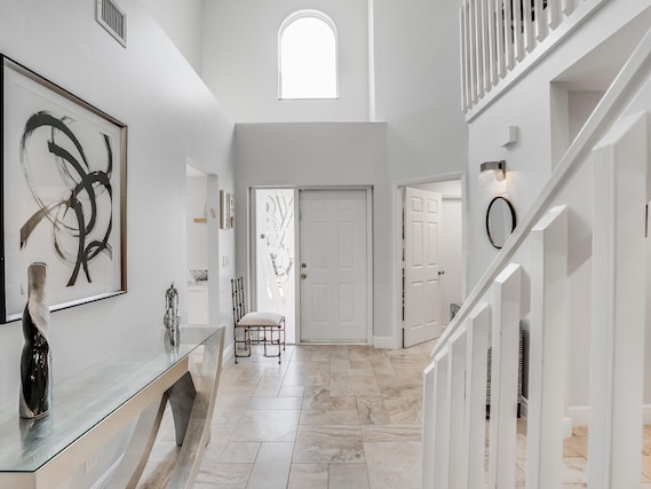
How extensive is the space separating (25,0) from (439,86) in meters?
3.56

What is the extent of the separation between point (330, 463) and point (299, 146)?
12.2 ft

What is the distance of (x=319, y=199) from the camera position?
5251 millimetres

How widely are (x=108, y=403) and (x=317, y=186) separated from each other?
398cm

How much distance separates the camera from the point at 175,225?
3.15m

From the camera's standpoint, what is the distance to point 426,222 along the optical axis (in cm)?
523

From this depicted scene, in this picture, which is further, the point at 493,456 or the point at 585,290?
the point at 585,290

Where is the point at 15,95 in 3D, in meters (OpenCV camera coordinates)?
(-1.17, -0.56, 1.59)

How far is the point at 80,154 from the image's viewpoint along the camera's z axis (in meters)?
2.01

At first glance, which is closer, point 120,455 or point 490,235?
point 120,455

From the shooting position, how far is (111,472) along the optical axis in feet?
7.41

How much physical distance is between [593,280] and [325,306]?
4831 millimetres

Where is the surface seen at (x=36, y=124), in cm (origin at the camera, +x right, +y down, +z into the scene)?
(-117, -49, 170)

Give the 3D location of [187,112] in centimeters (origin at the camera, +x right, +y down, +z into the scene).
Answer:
(-115, -109, 344)

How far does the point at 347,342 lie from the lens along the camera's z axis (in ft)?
17.2

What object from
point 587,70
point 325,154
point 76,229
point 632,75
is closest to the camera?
point 632,75

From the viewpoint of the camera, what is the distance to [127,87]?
2.46 metres

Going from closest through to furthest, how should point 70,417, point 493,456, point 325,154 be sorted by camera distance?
point 493,456, point 70,417, point 325,154

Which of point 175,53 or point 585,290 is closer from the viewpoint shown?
point 585,290

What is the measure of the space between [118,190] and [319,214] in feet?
10.2

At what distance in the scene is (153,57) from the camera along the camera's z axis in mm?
2799

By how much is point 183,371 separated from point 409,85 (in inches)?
154

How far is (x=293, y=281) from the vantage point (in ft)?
19.4
